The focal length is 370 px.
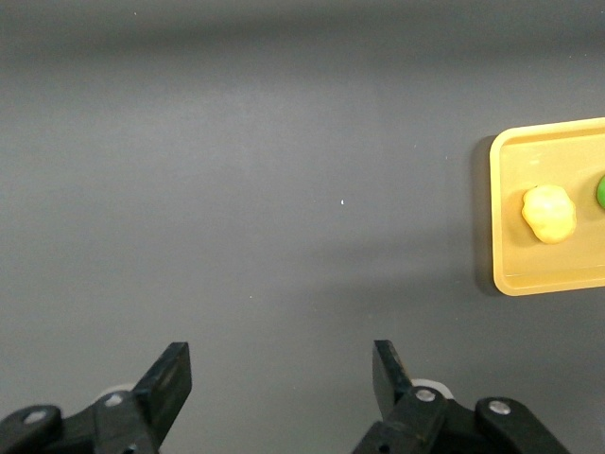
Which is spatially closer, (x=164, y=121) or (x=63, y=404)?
(x=164, y=121)

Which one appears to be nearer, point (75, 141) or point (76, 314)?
point (75, 141)

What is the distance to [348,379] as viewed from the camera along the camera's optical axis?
25.02 inches

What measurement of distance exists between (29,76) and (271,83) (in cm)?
37.3

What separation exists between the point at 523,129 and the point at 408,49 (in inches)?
8.36

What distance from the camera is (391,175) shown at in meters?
0.58

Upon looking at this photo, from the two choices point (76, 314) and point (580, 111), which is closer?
point (580, 111)

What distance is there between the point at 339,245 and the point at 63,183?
457 mm

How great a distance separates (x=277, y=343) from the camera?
0.63m

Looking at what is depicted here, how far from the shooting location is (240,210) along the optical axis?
23.32 inches

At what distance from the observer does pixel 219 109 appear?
22.38 inches

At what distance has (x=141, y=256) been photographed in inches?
23.75

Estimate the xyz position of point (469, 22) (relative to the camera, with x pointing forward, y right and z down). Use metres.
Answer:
(0.550, 0.248, -0.316)

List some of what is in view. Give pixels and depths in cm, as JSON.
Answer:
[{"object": "tray", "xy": [506, 274], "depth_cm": 60.4}]

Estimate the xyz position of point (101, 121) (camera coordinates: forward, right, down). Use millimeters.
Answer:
(571, -320, -172)

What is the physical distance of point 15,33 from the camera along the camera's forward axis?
552mm

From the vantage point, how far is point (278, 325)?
24.46 inches

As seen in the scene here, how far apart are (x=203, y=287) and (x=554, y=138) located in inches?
24.09
